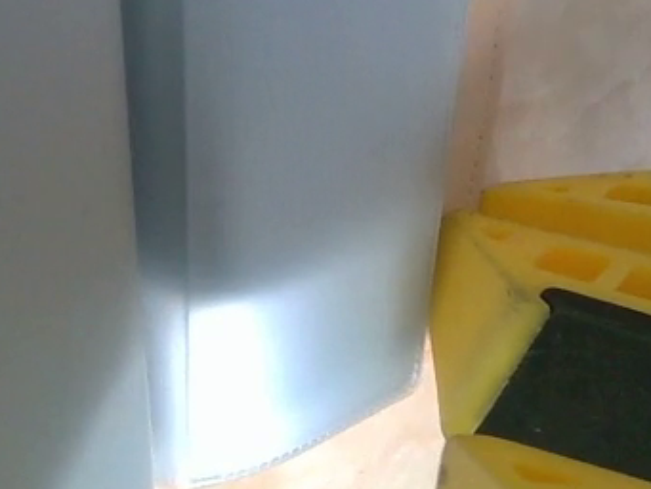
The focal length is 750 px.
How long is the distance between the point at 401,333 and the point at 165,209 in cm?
5.8

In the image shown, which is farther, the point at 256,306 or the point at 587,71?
the point at 587,71

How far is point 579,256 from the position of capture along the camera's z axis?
0.133 meters

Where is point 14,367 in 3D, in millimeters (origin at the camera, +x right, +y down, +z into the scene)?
(-29, 12, 67)

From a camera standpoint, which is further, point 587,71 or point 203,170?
point 587,71

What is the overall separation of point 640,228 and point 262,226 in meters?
0.075

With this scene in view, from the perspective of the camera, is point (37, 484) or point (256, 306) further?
point (256, 306)

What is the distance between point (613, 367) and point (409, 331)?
0.040 m

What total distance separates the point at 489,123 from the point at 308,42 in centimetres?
6.3

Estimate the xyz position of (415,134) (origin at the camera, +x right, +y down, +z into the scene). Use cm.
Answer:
(1.4, -1.8, 12.5)

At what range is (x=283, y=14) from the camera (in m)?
0.099

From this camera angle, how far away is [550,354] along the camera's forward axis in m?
0.117

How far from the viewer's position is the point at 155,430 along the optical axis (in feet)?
0.373

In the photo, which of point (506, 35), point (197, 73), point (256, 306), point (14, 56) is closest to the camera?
point (14, 56)

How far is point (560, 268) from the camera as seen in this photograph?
0.134m

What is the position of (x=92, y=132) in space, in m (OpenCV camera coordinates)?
(-0.026, -0.012, 0.080)

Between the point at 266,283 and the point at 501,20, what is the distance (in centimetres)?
7.3

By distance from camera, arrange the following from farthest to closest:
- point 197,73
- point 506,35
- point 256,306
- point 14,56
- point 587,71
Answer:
point 587,71
point 506,35
point 256,306
point 197,73
point 14,56

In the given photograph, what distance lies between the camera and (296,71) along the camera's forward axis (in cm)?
10.4

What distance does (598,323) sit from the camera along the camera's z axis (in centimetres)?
11.1

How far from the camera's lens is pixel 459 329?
0.138 m

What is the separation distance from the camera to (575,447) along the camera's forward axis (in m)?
0.119
